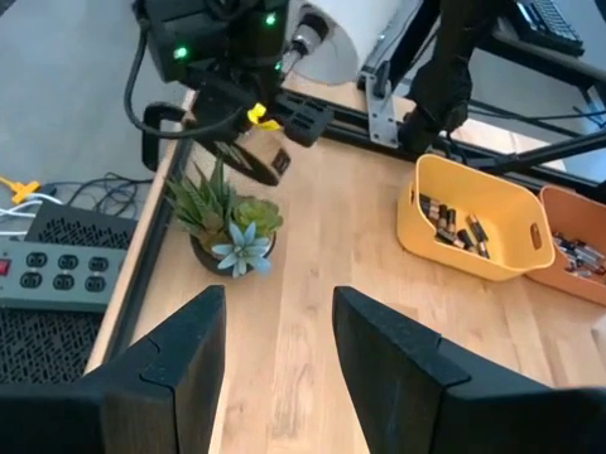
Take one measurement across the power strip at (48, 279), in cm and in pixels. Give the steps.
Actual size: about 11.3 cm
Edge pixels: (47, 309), (51, 245)
Size in pixels = sqrt((51 - 47)^2 + (309 - 245)^2) = 64 px
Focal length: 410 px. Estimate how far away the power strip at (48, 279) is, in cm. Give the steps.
Distance from the camera = focal length * actual size / size in pixels = 410 * 11.3 / 64 = 72.4 cm
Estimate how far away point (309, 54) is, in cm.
38.5
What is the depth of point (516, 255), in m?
0.597
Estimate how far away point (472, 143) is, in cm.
78.2
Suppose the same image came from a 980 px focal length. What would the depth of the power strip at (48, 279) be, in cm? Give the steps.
Distance from the camera = focal length * actual size / size in pixels = 980 * 11.3 / 64 = 173.0 cm
